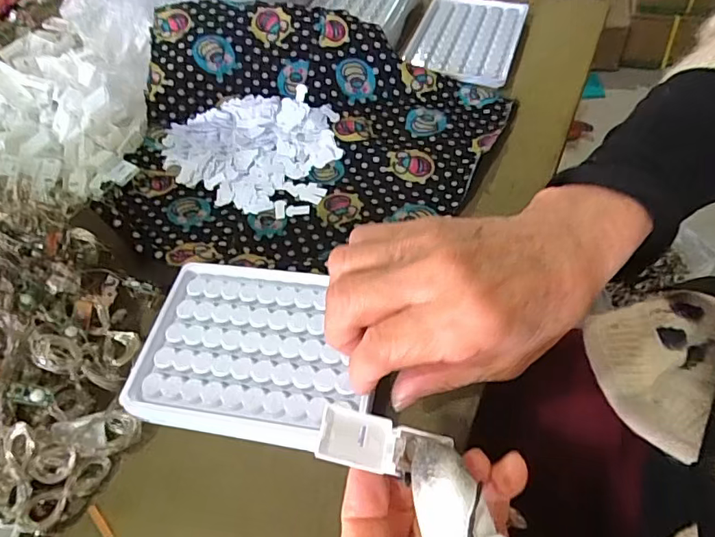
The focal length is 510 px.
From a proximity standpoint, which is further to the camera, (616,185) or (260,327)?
(260,327)

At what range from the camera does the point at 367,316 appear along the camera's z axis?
0.737 ft

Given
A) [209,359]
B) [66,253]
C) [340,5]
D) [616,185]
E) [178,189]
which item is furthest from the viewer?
[340,5]

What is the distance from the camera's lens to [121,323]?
330mm

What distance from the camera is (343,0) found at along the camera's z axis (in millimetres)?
505

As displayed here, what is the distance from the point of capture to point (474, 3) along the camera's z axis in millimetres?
511

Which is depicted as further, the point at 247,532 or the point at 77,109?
the point at 77,109

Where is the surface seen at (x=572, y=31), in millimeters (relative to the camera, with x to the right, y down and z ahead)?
(206, -228, 493)

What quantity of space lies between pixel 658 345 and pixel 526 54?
277 mm

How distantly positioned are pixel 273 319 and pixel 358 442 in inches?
4.59

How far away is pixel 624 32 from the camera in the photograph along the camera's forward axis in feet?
5.140

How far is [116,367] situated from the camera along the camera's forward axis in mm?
301

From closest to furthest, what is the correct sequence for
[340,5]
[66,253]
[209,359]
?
1. [209,359]
2. [66,253]
3. [340,5]

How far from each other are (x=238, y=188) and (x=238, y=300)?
115mm

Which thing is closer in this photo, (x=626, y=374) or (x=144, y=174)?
(x=626, y=374)

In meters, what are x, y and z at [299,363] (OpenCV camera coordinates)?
(-0.031, 0.051, 0.279)

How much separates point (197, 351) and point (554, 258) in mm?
194

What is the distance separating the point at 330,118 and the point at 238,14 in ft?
0.380

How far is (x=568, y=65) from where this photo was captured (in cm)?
45.9

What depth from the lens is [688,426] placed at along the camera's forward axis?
28.2 centimetres

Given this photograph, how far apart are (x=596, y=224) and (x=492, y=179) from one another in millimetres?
148

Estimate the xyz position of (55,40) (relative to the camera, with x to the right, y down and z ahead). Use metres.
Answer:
(-0.319, -0.241, 0.543)

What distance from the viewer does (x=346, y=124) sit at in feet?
1.353
